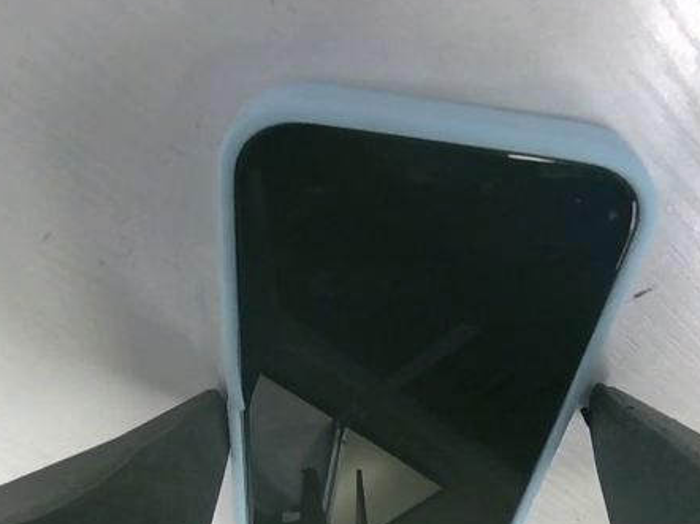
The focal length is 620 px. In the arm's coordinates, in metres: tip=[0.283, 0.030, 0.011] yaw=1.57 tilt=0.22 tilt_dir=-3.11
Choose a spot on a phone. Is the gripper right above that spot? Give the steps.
Phone: at (429, 255)
Where the gripper would land: (409, 399)
Offset right in the picture ≈ 0.005 m
Offset up in the picture ≈ 0.047 m
Picture right, in the arm's axes = (cos(yaw), sin(yaw)) = (cos(1.57), sin(1.57)) = (0.001, 1.000)
Picture up, in the arm's axes = (-sin(yaw), cos(yaw)) = (-1.000, 0.001)
Move = offset right × picture right + offset up × picture up = 0.005 × (0.001, 1.000) + 0.047 × (-1.000, 0.001) = (-0.047, 0.005) m
Target = tip + move = (0.283, 0.030) + (-0.047, 0.005) = (0.236, 0.035) m
Distance to move = √((-0.047)² + 0.005²) = 0.047 m
Lined up (within 0.02 m)? 0.047 ≥ 0.02, so no
